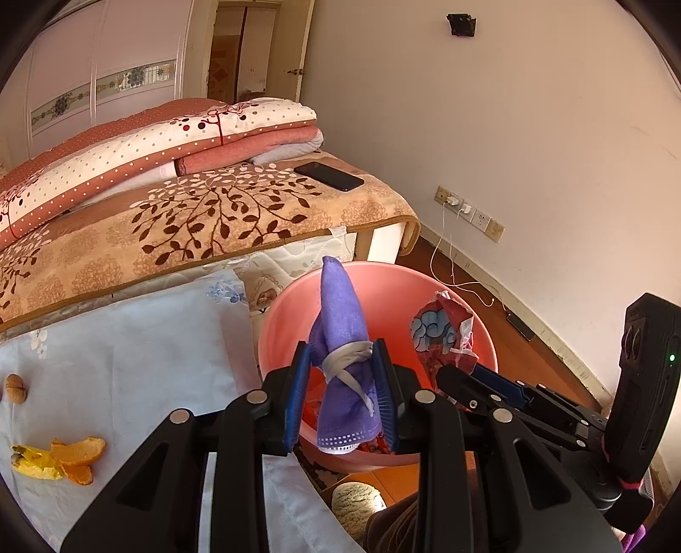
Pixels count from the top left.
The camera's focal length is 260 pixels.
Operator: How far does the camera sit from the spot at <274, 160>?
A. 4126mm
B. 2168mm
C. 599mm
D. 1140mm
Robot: C
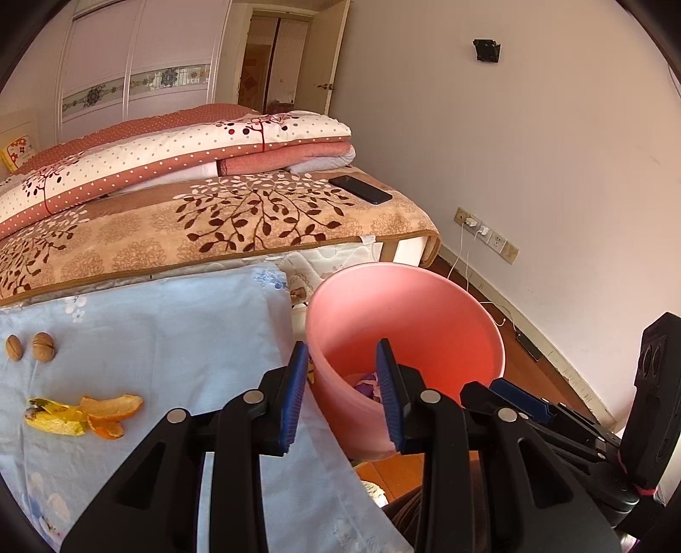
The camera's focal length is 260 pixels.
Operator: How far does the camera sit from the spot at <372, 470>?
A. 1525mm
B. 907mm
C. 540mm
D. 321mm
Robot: C
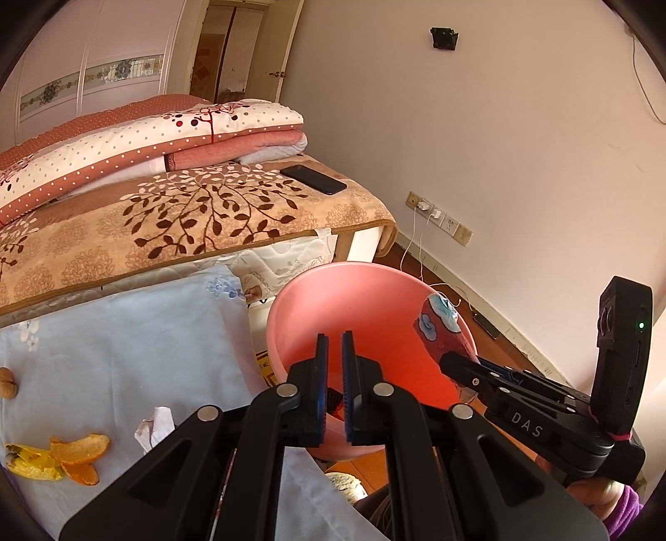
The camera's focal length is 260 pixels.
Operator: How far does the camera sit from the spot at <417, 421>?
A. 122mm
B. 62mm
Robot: B
